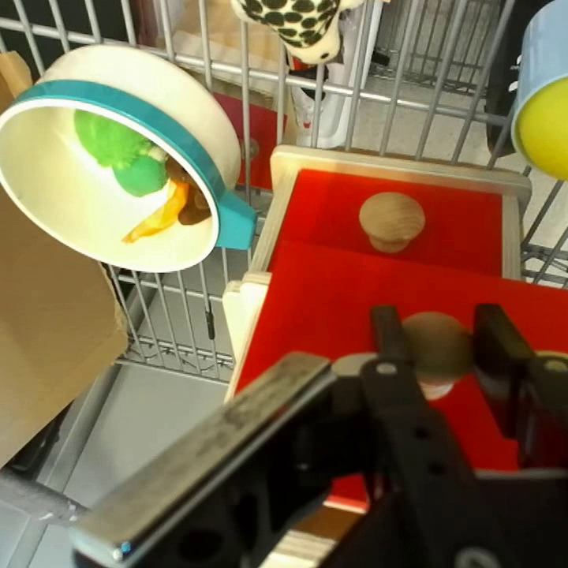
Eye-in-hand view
A puck slides from the round wooden knob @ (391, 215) horizontally toward the right border of the image. Will it go over the image's central vertical line?
a: yes b: no
Answer: b
Between saying the round wooden knob is on the photo's right and saying it is on the photo's left, which is accurate, the second or the first?
a: the first b: the second
Answer: a
